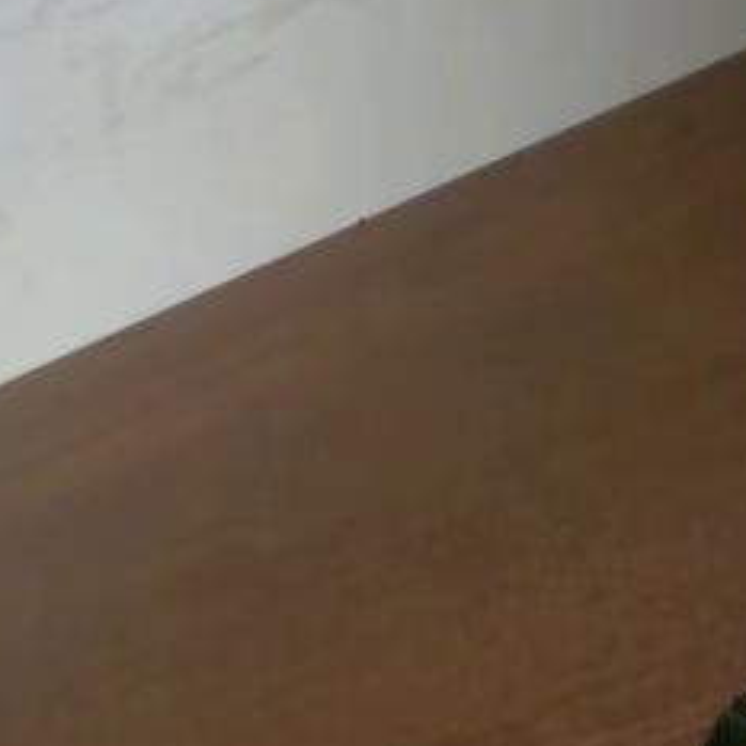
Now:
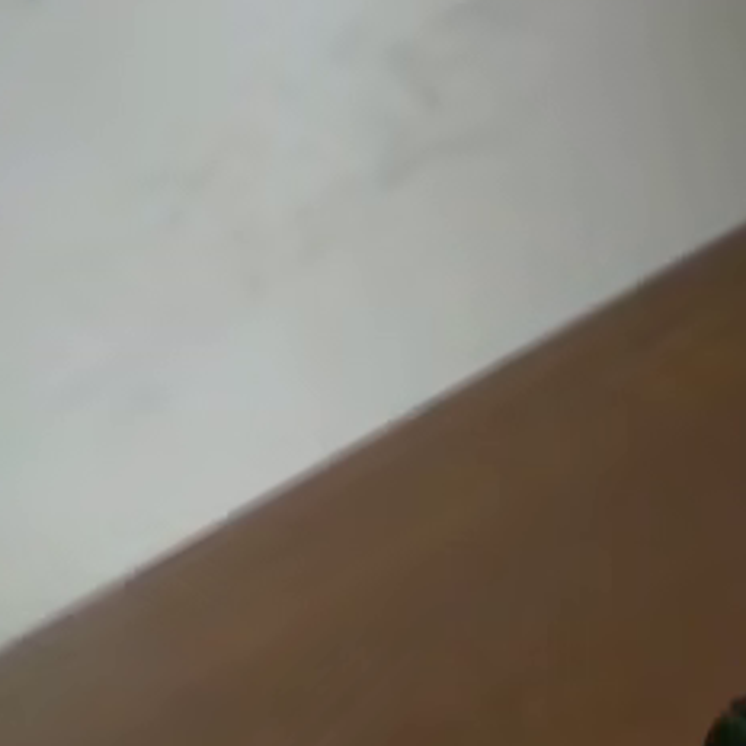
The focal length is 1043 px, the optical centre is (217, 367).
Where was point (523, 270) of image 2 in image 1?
[395, 135]
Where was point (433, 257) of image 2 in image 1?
[307, 110]
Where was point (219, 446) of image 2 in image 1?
[67, 286]
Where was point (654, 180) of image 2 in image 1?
[534, 57]
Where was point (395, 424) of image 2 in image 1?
[250, 279]
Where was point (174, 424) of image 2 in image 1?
[22, 258]
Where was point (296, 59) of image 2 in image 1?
out of view
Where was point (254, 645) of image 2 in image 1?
[85, 485]
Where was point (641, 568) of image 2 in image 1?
[477, 429]
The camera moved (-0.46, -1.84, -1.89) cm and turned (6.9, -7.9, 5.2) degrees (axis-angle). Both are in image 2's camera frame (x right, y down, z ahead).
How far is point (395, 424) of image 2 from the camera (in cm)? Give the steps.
Same point in image 1: (250, 279)
Lens distortion: small
With the camera's turn undone = (250, 279) rotated by (-6.9, 7.9, -5.2) degrees = (393, 395)
Disparity in y = 395 - 424 = -29 px
Pixels from centre = 395 - 367 = 28 px
Depth = (focal length * move down - pixels from centre * move ahead) / disparity = (1043 * (-1.84) - 28 * (-1.89)) / (-29) = (-1919.12 - (-52.92)) / (-29) = -1866.2 / (-29) = 64.4 cm
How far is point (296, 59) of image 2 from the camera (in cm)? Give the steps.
Same point in image 1: out of view, so can't triangulate
Depth ≈ 57.8 cm
